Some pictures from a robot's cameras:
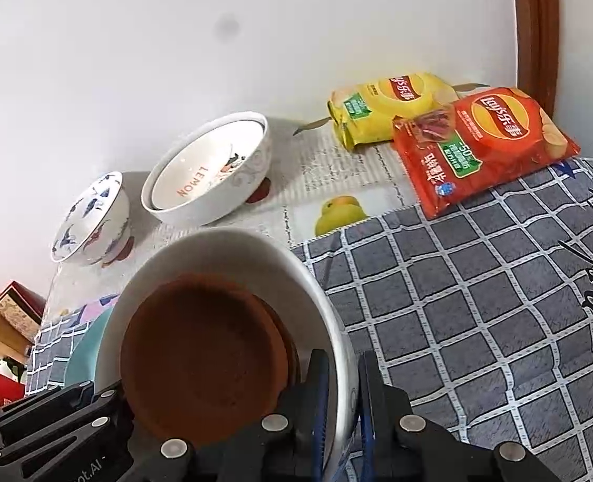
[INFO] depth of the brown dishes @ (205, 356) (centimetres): 12.1
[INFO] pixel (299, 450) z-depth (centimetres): 6.6
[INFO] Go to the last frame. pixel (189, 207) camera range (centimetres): 35.4
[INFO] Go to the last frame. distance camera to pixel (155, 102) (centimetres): 44.9
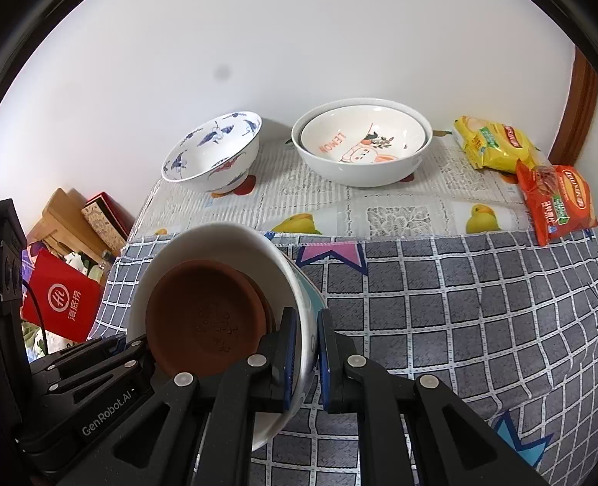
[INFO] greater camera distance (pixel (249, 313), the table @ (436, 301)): table @ (436, 301)
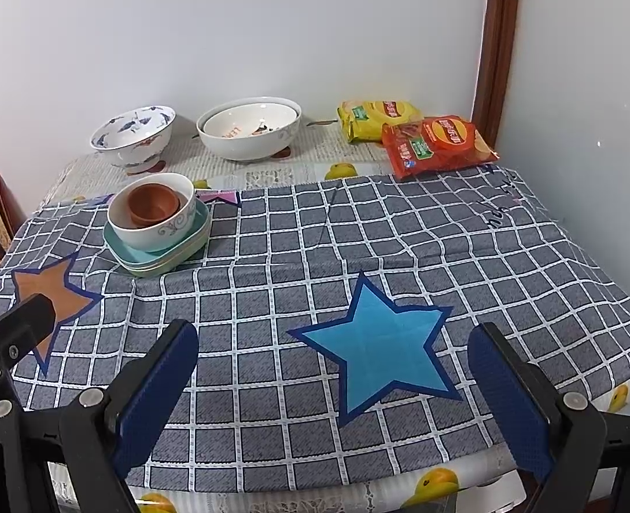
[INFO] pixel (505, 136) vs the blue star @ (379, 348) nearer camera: blue star @ (379, 348)
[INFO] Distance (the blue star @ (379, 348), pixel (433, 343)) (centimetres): 5.7
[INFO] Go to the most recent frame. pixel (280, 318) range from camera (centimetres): 37.9
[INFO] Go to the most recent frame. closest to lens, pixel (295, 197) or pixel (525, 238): pixel (525, 238)
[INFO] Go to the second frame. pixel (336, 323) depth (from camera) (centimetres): 22.1
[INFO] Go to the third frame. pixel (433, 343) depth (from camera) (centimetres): 34.5
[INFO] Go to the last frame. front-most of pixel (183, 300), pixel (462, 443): pixel (462, 443)
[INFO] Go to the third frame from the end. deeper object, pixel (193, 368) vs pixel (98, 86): pixel (98, 86)
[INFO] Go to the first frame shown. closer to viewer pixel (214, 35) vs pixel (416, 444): pixel (416, 444)
